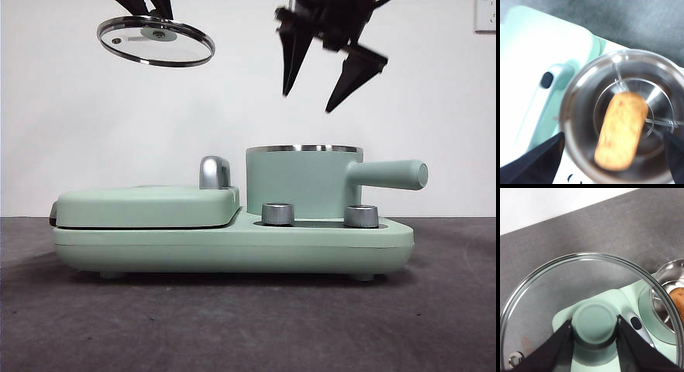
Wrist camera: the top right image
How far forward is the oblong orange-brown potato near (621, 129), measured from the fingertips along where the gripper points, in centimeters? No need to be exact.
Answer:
~6 centimeters
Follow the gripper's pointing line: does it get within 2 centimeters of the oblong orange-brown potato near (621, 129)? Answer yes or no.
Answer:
No
